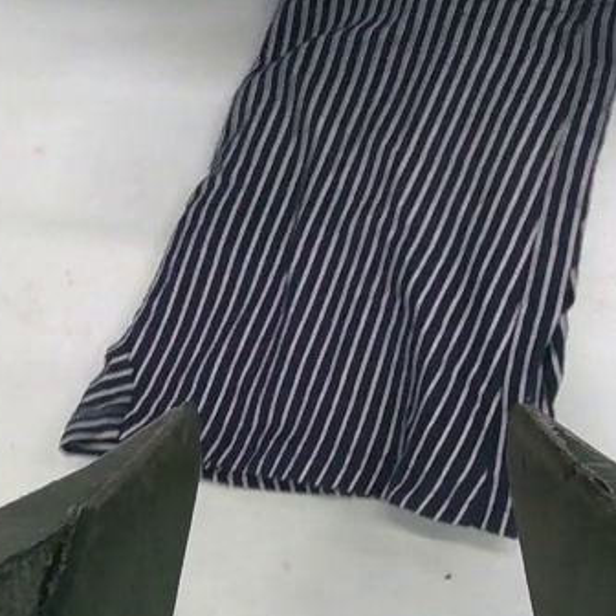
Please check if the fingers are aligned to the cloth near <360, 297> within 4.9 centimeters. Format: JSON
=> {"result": false}
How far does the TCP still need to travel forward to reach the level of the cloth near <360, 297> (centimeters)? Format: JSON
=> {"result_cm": 11.9}
